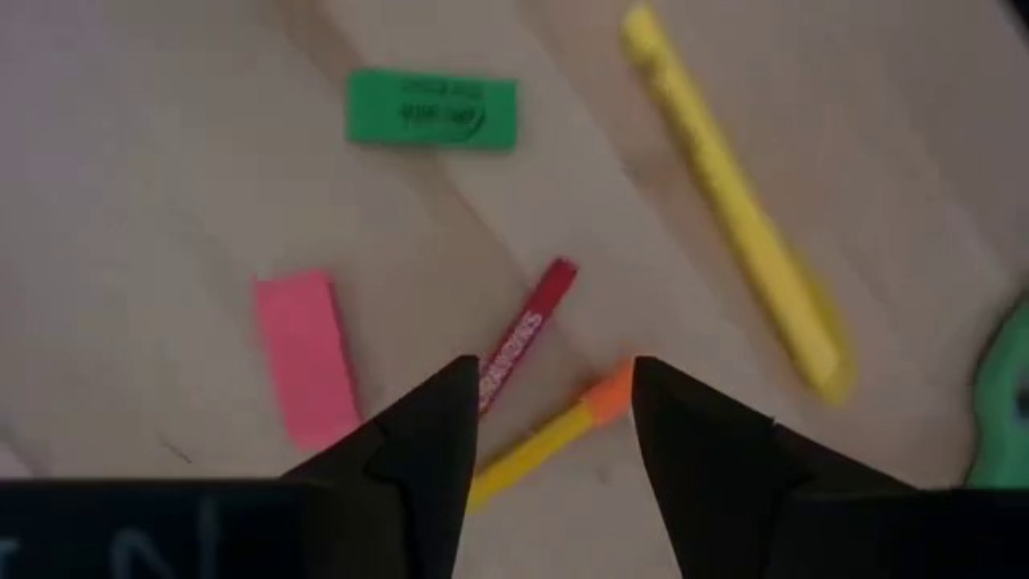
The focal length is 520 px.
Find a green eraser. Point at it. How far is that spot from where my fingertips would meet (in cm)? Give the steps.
Where the fingertips would meet: at (566, 385), depth ≈ 11.0 cm
Green eraser: at (409, 106), depth ≈ 14.6 cm
Forward = object depth − fingertip depth = 14.6 − 11.0 = 3.6 cm
Right of the fingertips ≈ -4.1 cm
Down from the fingertips ≈ -7.2 cm
Distance = √(forward² + right² + down²) = √(3.6² + (-4.1)² + (-7.2)²) = 9.0 cm
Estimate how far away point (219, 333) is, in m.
0.143
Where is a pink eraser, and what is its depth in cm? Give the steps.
Position in the image: (306, 344)
Edges: (270, 369), (344, 352)
Apparent size = √((344 − 270)² + (369 − 352)²) = 76 px
Physical size ≈ 2.0 cm
Depth = focal length × physical size ÷ apparent size = 520 × 2.0 ÷ 76 = 13.7 cm
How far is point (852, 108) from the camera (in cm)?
17.5
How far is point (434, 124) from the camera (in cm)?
14.7
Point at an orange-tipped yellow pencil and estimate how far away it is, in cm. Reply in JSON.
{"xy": [602, 404], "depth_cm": 15.2}
